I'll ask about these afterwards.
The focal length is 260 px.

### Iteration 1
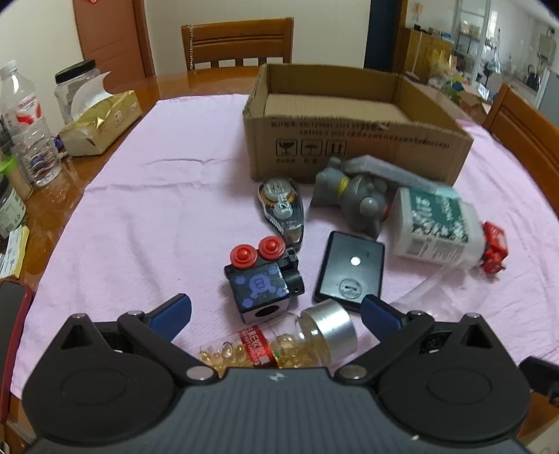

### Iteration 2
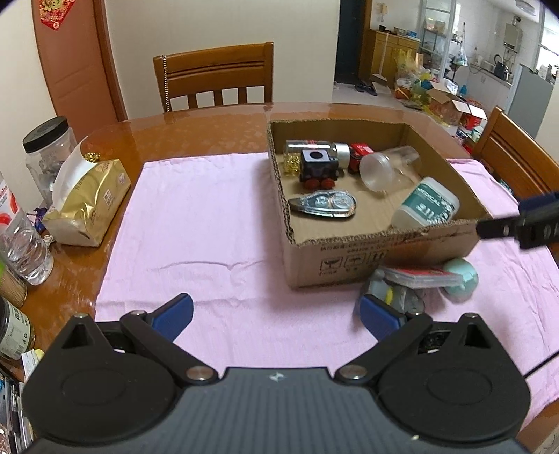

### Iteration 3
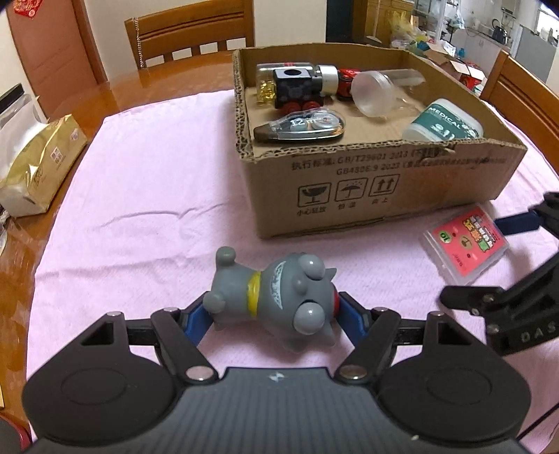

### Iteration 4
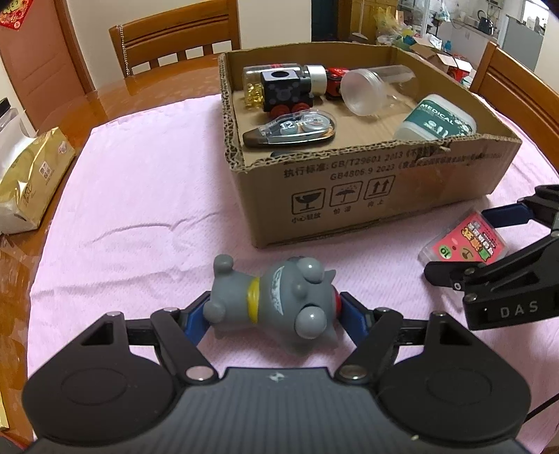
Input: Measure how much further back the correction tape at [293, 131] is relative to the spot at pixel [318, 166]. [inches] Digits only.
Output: 3.4
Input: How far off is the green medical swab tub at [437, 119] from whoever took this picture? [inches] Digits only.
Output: 7.1
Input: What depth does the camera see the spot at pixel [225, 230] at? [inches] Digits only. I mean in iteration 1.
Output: 9.0
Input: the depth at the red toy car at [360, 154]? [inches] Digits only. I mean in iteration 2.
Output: 14.3
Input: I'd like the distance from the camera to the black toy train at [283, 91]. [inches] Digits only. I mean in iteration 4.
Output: 8.7
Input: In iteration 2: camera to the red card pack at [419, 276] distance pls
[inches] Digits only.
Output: 8.1
